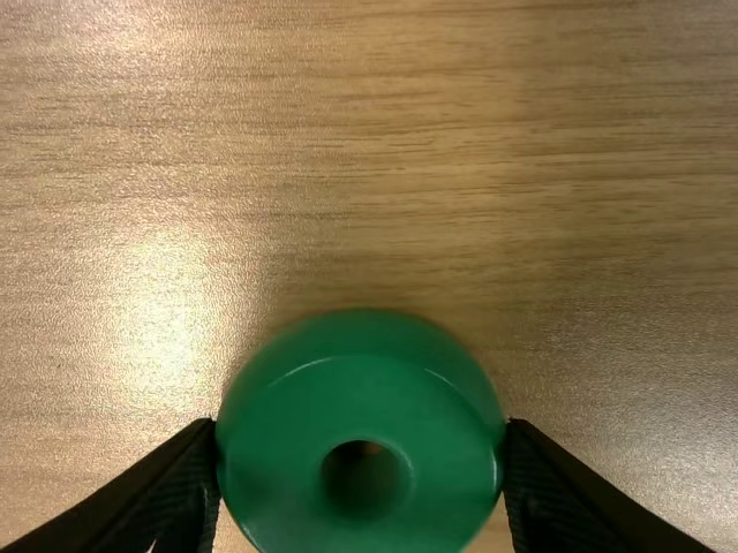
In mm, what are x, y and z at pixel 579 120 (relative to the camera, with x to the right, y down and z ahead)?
(42, -31, 86)

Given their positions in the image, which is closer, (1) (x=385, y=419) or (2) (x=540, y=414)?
(1) (x=385, y=419)

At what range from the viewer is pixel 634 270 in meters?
0.093

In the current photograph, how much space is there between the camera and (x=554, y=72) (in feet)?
0.276

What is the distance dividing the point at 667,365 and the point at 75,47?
13.8 cm

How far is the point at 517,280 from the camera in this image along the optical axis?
0.094 metres

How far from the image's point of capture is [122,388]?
0.099 metres

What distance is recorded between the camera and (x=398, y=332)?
8.3 centimetres

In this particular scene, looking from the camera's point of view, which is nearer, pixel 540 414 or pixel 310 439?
pixel 310 439

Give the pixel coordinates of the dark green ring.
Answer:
[290, 462]

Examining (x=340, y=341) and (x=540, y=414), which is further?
(x=540, y=414)

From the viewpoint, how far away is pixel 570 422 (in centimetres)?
10.2

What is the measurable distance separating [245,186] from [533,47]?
6.1 cm

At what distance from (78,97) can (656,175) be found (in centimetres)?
11.4

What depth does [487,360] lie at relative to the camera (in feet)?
0.321

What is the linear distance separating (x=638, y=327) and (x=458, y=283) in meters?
0.041

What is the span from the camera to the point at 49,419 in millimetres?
100

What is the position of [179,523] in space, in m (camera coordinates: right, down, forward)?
(-0.031, 0.041, 0.075)
